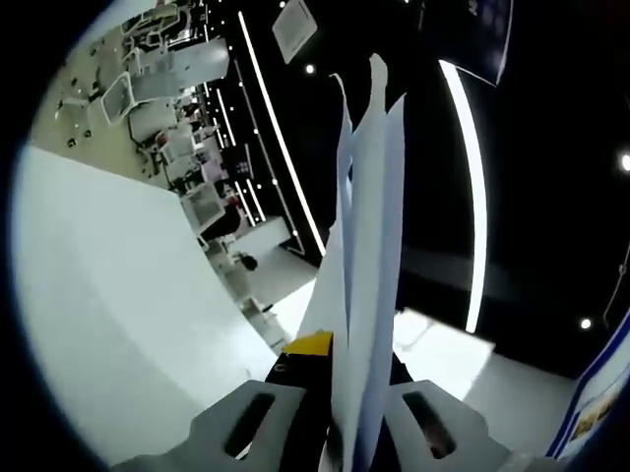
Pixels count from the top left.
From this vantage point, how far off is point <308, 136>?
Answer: 342cm.
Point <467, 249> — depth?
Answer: 216cm.
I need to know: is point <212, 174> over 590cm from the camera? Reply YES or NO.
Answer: NO.
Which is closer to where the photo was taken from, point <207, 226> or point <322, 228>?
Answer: Point <207, 226>.
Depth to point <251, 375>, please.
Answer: 37cm.
